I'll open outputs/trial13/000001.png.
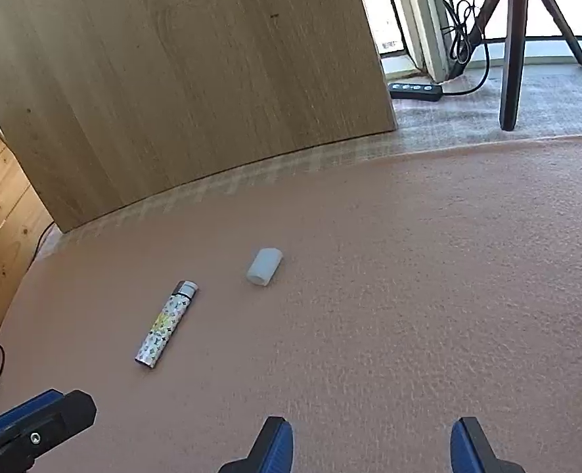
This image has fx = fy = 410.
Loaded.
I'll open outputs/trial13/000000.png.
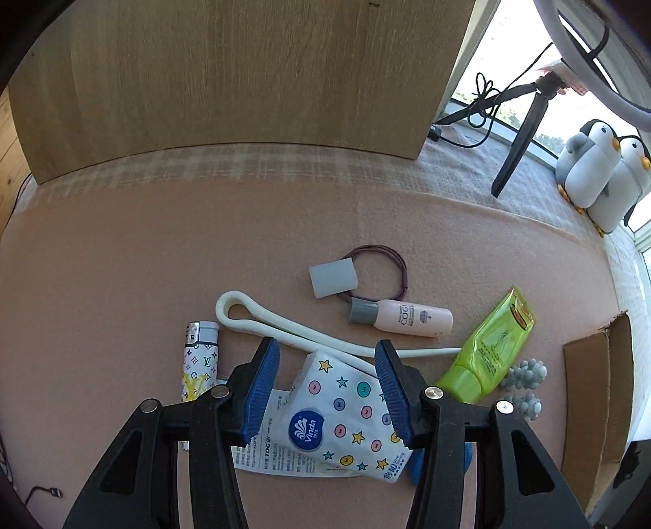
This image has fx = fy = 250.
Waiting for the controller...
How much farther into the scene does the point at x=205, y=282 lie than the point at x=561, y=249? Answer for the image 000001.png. 126 mm
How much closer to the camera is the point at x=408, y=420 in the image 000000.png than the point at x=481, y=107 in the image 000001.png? 316 mm
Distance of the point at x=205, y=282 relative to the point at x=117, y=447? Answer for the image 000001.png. 161 mm
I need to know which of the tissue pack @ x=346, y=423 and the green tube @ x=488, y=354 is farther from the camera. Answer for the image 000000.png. the green tube
